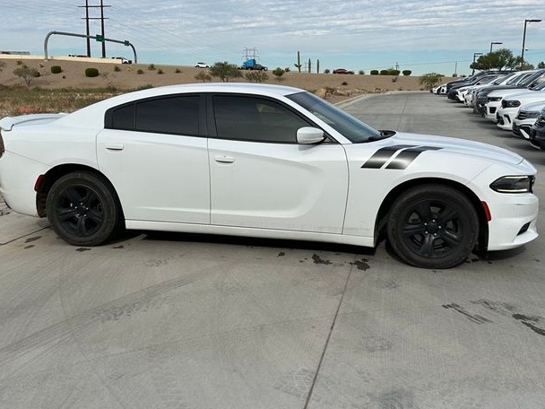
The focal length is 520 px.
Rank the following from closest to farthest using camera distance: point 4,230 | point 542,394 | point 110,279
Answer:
point 542,394
point 110,279
point 4,230

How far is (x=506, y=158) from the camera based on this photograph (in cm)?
475

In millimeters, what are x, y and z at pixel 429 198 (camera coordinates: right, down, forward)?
(1366, -51, 4568)

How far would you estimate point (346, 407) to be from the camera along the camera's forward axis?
2770mm

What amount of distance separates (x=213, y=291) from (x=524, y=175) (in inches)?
112

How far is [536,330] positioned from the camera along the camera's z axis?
3.59m

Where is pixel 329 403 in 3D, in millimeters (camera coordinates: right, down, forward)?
(303, 1058, 2808)

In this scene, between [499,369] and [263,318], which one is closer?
[499,369]

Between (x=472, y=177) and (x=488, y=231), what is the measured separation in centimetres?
50

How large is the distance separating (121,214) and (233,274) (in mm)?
1468

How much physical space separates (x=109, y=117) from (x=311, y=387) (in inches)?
136

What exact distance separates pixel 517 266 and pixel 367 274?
1.41 m

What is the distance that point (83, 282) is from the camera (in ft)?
14.7

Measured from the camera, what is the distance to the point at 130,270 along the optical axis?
4730 millimetres

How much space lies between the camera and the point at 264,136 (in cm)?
484

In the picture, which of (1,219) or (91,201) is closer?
(91,201)

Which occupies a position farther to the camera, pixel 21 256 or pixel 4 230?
pixel 4 230

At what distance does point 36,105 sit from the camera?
81.3ft

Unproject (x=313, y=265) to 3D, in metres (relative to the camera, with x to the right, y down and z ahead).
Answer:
(0.37, 0.56, 4.80)

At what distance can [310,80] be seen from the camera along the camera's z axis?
255 ft

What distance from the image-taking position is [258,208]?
15.9ft

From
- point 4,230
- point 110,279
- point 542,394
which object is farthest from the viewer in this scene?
point 4,230

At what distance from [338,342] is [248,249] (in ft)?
6.50
